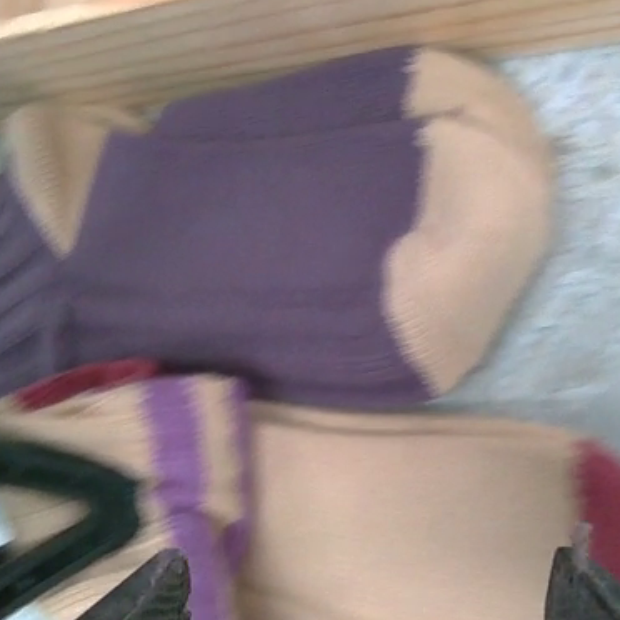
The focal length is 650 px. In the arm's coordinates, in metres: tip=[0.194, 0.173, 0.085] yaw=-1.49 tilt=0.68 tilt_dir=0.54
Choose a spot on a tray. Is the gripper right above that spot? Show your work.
Tray: at (367, 5)
Going straight down, the gripper lands at: (461, 529)
Gap right in the image ≈ -0.016 m
Gap up in the image ≈ 0.128 m
Image right, in the arm's axes = (cos(yaw), sin(yaw)) = (cos(-1.49), sin(-1.49)) = (0.081, -0.997)
Image up, in the arm's axes = (-sin(yaw), cos(yaw)) = (0.997, 0.081)
Move = gap right * image right + gap up * image up = -0.016 * (0.081, -0.997) + 0.128 * (0.997, 0.081) = (0.126, 0.026) m
Goal = tip + move = (0.194, 0.173) + (0.126, 0.026) = (0.320, 0.199) m
Distance to move = sqrt(0.126^2 + 0.026^2) = 0.129 m
Lined up (within 0.02 m)? 0.129 >= 0.02, so no
